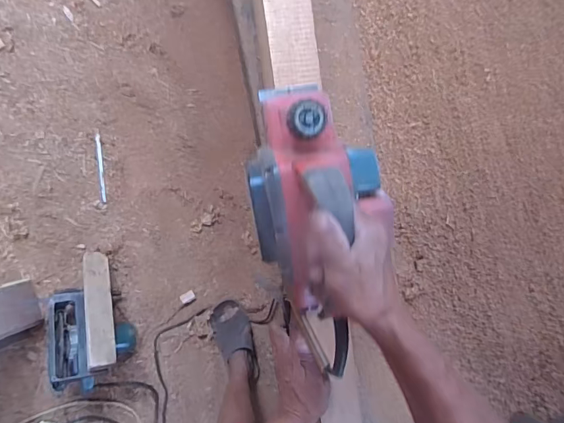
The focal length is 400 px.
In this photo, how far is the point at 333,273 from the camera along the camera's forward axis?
0.36 meters

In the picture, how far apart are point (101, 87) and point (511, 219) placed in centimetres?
113.2

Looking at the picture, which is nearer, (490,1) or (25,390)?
(490,1)

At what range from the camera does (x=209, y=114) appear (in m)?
1.25

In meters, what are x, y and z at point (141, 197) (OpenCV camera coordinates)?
(-0.422, -0.042, 1.229)

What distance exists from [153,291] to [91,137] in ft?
1.62

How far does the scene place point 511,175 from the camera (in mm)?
722

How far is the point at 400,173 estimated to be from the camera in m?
0.80

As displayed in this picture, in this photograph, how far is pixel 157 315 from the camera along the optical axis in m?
1.25

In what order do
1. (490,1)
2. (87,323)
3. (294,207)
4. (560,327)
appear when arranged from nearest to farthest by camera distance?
1. (294,207)
2. (490,1)
3. (560,327)
4. (87,323)

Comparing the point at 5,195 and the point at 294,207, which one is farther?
the point at 5,195

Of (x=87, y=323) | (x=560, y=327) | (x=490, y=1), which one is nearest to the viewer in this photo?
(x=490, y=1)

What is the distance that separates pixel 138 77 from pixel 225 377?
37.91 inches

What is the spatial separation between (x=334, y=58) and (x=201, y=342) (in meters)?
0.98

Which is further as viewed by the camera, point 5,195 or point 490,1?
point 5,195

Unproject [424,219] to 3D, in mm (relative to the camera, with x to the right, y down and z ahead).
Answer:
(289, 15, 800)

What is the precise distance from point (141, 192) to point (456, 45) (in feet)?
3.06

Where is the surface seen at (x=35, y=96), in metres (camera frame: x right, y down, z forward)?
(-0.709, -0.331, 1.188)

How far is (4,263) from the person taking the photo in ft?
3.88

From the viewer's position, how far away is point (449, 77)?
746 mm

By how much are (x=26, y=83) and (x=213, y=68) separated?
20.85 inches

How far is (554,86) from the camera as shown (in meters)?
0.69

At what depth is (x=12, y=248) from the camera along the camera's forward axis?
46.69 inches
